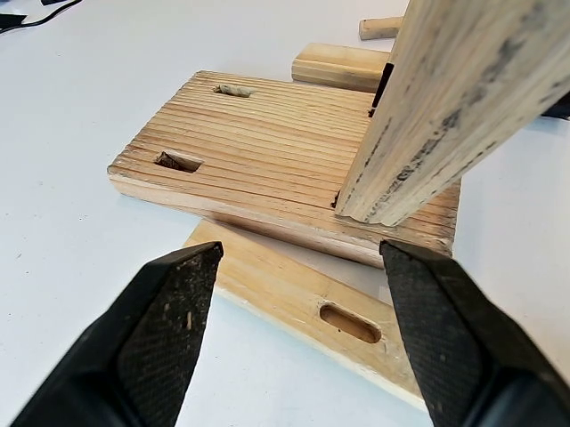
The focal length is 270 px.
Estimate the distance between the camera and the spot at (240, 304). Roughly is fine.
Answer:
14 centimeters.
From the camera, how far is the spot at (299, 312)? Roughly is fine.
Answer:
14 centimeters.
what is distance of the spot at (285, 170) to the camera
Roughly is fine.
Answer:
18 centimeters.
Distance from the spot at (445, 302) to the spot at (240, 304)? Roughly is fine.
Answer:
11 centimeters.
